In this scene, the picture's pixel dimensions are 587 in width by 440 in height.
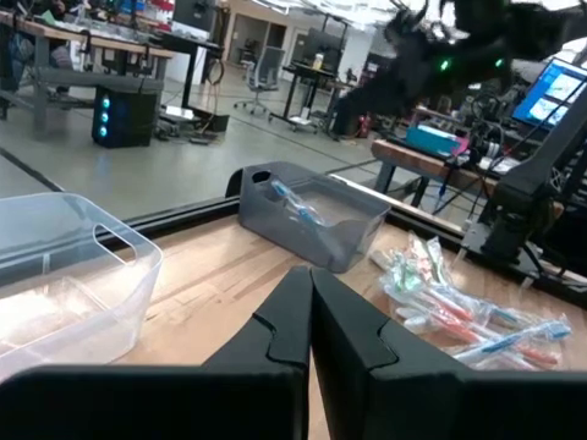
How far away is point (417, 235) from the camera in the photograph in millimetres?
762

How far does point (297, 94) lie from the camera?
516.8cm

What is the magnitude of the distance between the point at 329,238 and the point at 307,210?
0.353 ft

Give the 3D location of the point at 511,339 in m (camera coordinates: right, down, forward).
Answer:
(0.232, 0.127, 0.432)

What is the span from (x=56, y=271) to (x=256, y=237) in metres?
0.264

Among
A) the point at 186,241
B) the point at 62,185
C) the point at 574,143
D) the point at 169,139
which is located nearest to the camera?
the point at 186,241

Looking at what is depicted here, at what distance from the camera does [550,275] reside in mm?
687

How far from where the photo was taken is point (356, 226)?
1.658 feet

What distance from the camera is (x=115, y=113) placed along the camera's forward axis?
3.284 m

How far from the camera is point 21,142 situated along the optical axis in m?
2.942

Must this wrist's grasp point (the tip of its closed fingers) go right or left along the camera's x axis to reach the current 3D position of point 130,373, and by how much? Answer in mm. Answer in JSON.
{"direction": "left", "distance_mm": 18}

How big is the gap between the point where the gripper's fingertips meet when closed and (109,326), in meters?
0.218

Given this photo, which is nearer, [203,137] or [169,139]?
[169,139]

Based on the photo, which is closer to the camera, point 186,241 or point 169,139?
point 186,241

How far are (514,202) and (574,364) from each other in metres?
0.273

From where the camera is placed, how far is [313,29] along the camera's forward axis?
15.759ft

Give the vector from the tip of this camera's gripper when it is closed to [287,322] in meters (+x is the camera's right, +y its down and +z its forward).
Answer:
(-0.005, -0.001, -0.036)

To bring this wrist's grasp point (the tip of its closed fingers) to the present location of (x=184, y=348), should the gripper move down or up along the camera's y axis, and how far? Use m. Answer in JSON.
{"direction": "down", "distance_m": 0.089}

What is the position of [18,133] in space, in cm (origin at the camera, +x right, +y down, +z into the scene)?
(-222.8, -70.0, 307.4)

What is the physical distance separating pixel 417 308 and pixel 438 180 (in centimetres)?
147.2

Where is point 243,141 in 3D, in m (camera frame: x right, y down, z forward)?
(-0.599, -0.942, 4.725)

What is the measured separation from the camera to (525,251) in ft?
2.367

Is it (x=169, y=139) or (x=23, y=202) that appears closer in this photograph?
(x=23, y=202)

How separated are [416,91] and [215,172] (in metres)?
3.246

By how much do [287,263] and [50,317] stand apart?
28.1cm

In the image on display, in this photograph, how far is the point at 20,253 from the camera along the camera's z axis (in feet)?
1.073

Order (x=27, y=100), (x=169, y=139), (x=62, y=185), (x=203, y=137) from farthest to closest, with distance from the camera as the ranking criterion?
(x=203, y=137) > (x=169, y=139) > (x=27, y=100) > (x=62, y=185)
